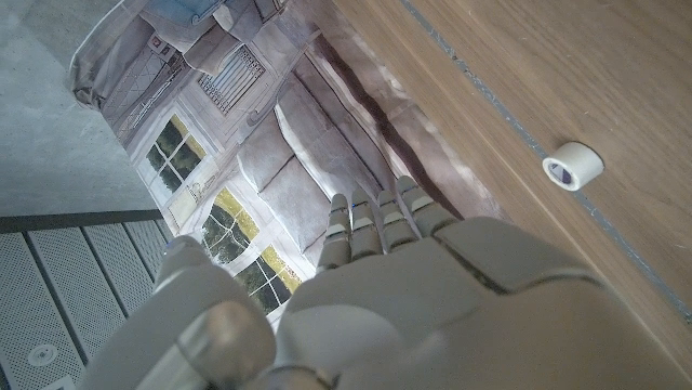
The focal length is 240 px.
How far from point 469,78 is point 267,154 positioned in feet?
1.55

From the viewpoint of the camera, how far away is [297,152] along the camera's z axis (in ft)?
1.97

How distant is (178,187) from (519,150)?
35.58 inches

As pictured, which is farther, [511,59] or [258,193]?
[258,193]

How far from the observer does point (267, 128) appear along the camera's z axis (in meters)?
0.64

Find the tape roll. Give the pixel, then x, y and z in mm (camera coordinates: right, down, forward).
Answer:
[571,165], at (224, -32, 234)

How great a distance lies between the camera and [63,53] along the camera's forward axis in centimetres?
80.2

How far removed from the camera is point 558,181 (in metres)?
0.26

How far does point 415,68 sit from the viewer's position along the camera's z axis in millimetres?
464

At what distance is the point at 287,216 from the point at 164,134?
0.52 metres

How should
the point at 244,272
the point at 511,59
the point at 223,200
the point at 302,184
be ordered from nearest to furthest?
1. the point at 511,59
2. the point at 302,184
3. the point at 223,200
4. the point at 244,272

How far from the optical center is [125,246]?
4.498 feet

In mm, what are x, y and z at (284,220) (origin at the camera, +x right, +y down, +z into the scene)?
(-147, 46, 632)

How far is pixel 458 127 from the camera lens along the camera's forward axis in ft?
1.52

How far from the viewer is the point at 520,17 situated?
207 millimetres

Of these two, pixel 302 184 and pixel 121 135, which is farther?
pixel 121 135

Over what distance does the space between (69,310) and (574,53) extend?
1698 millimetres

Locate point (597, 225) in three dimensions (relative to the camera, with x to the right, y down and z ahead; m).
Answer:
(0.315, 0.028, 0.295)
